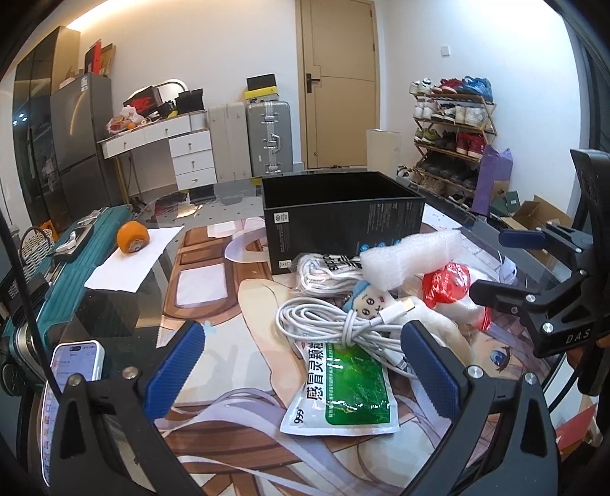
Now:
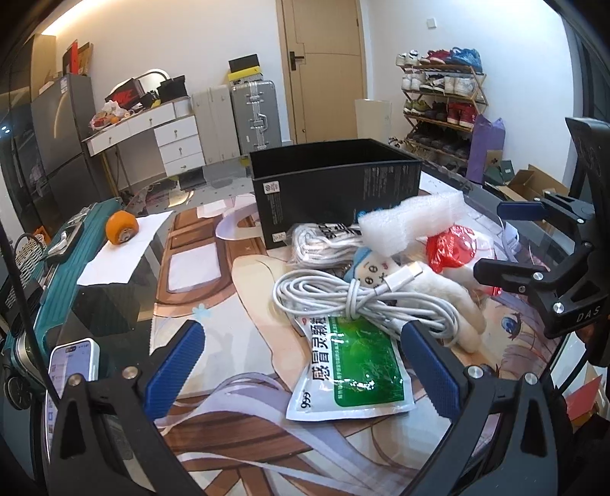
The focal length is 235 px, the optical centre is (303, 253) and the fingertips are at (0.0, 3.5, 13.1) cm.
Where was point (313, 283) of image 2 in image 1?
[314, 311]
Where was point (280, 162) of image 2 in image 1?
[290, 193]
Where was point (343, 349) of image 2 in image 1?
[337, 373]
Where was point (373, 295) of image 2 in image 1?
[368, 326]
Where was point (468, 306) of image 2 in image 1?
[457, 340]
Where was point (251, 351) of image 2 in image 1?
[251, 369]
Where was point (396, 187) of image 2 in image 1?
[399, 222]
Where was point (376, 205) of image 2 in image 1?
[378, 240]
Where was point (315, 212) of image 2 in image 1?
[321, 243]
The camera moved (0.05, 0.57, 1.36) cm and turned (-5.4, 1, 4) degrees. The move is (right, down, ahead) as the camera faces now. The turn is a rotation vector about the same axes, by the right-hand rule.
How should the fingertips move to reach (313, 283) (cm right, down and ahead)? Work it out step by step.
Match in image 1: (314, 311)
Lens distortion: small
Without the rotation = (314, 311) rotated by (5.4, -1, -4) degrees = (313, 287)
Disparity in y = 287 − 283 = 4 px, too small to triangulate
Depth ≈ 16.9 cm
Right of the camera = (x − centre x) × depth / focal length = (313 − 303) × 16.9 / 235 = 0.7 cm
Down from the camera = (y − centre y) × depth / focal length = (283 − 253) × 16.9 / 235 = 2.2 cm
Offset = (right, down, depth) − fingertips = (0.7, 2.2, 16.9) − (0.0, 3.5, 13.1) = (0.7, -1.3, 3.8) cm
Between the fingers? no
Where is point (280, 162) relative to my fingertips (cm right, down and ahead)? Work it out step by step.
Match in image 1: (290, 193)
Lens distortion: small
Without the rotation = (290, 193) rotated by (5.4, -1, -4) degrees = (280, 170)
Disparity in y = 170 − 162 = 8 px, too small to triangulate
Depth ≈ 28.2 cm
Right of the camera ≈ -3.0 cm
Down from the camera ≈ -11.6 cm
Offset = (right, down, depth) − fingertips = (-3.0, -11.6, 28.2) − (0.0, 3.5, 13.1) = (-3.0, -15.1, 15.1) cm
Between the fingers? no
